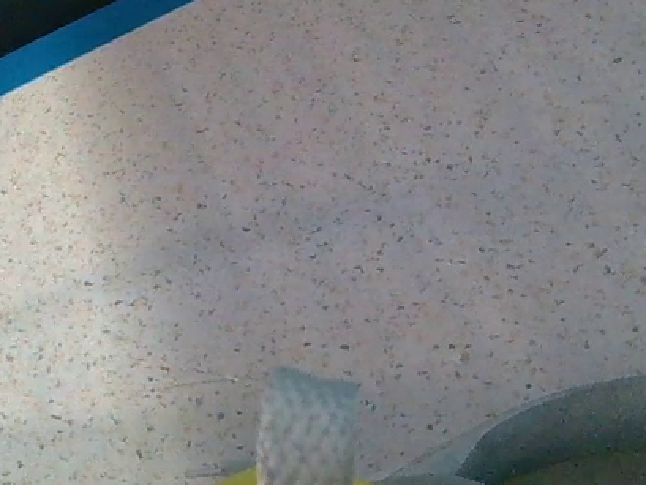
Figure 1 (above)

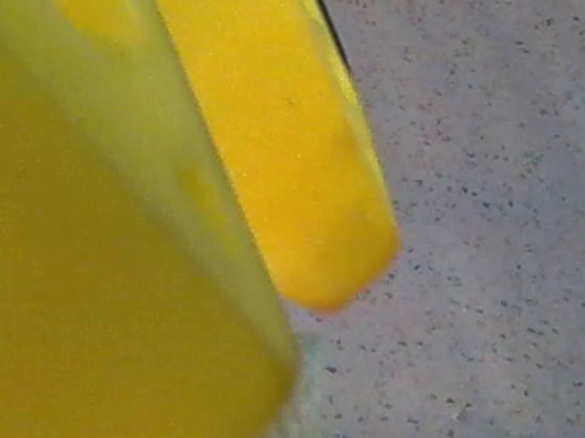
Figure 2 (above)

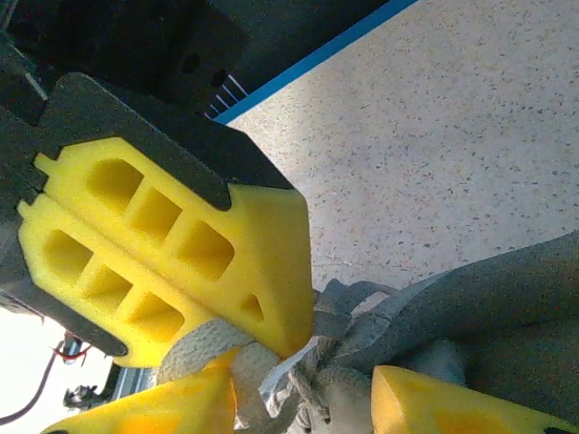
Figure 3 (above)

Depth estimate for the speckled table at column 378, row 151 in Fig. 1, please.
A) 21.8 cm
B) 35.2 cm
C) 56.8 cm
B)

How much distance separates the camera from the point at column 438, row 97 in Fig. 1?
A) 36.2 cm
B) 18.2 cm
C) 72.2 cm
A)

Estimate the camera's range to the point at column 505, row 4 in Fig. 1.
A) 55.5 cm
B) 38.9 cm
B)

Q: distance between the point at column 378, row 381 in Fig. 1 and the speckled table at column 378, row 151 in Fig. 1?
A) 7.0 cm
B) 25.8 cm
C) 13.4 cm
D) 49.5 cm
C)

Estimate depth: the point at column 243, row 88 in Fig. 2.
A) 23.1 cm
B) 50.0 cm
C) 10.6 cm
C)

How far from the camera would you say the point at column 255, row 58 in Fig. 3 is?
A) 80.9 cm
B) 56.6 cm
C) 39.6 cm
B)

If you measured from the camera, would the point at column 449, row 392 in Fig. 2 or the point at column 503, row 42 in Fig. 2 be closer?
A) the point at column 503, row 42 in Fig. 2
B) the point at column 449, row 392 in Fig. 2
B)

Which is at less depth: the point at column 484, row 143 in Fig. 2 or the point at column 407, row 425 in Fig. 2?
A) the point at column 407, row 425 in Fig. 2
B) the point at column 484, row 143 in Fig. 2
A)

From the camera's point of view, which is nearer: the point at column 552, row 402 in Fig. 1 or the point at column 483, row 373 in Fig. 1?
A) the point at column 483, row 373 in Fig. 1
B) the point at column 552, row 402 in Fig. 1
B)

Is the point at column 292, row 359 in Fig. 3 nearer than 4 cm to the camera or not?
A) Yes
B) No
B)

